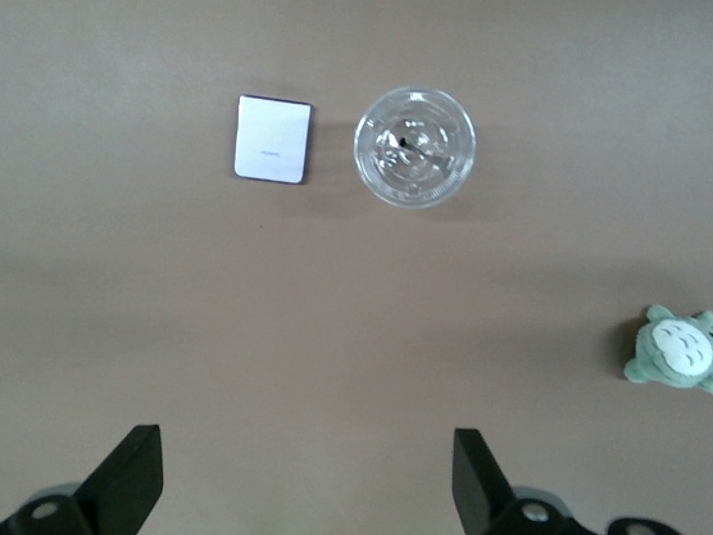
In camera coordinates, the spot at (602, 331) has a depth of 59.5 centimetres.
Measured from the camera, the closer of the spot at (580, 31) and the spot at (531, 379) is the spot at (580, 31).
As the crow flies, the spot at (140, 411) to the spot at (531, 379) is 49.2 centimetres.
